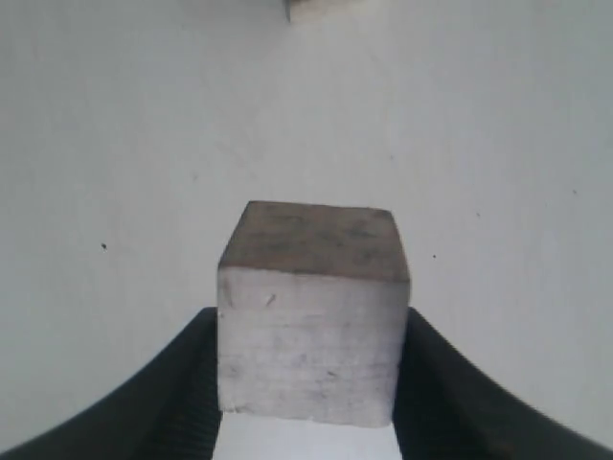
**Question:** How wide do my fingers need to spread to hold the smallest cube?
1: 0.019 m 2: 0.037 m
**Answer:** 2

